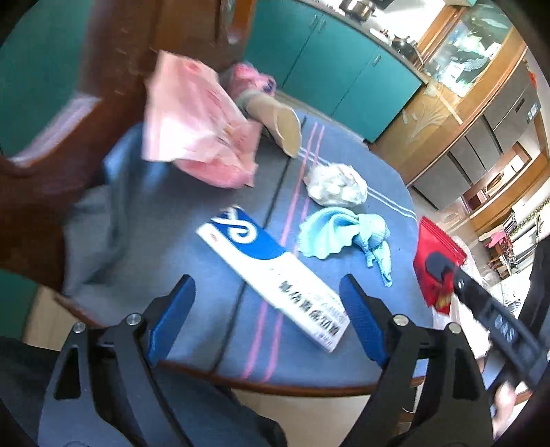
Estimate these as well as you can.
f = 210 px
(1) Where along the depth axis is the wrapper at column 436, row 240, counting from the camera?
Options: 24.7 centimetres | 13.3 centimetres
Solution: 13.3 centimetres
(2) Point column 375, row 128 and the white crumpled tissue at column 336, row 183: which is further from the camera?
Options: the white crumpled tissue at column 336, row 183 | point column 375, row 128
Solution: point column 375, row 128
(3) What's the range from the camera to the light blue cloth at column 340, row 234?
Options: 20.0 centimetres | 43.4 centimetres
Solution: 20.0 centimetres
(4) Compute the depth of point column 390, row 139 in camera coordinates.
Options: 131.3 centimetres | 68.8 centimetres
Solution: 131.3 centimetres
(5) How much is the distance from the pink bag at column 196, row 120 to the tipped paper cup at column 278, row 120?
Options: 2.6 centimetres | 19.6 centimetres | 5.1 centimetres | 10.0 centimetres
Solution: 10.0 centimetres
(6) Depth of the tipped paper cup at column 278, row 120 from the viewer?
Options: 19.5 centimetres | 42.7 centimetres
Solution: 19.5 centimetres
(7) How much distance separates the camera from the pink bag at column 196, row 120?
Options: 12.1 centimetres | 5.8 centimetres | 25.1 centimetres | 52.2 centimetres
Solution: 12.1 centimetres
